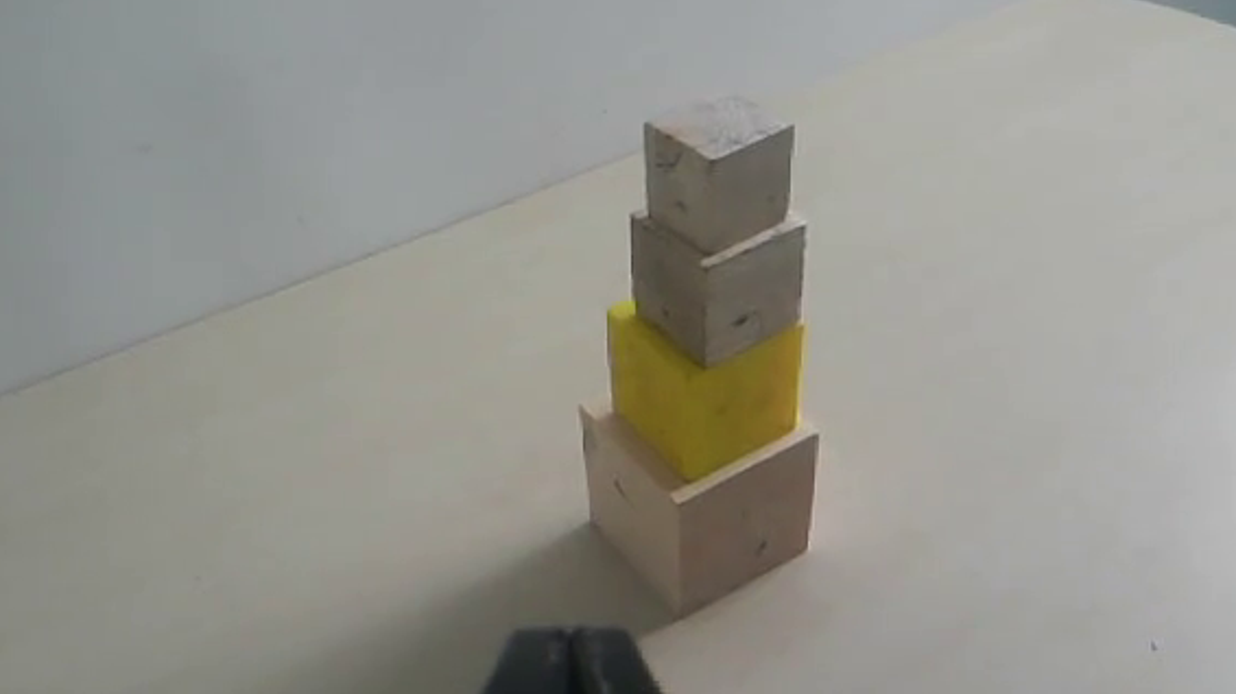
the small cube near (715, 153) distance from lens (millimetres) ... 372
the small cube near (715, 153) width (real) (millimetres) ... 53
